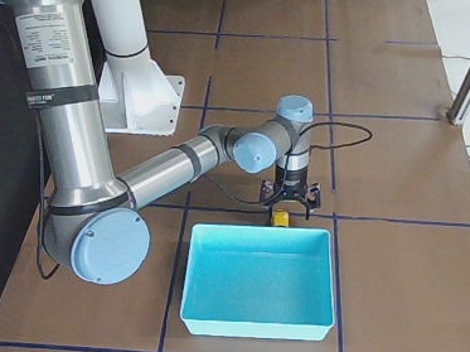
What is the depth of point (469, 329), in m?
1.057
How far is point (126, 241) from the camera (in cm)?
68.1
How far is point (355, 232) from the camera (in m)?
1.212
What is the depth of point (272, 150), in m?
0.912
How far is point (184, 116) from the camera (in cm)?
145.5
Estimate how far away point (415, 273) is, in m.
1.144
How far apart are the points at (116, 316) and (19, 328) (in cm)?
21.8
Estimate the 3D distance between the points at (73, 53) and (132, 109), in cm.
80.4
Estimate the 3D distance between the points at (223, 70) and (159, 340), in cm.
97.2
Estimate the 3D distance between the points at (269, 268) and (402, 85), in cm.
84.3
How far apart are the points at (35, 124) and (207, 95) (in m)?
0.955
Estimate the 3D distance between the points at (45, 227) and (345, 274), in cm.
72.0
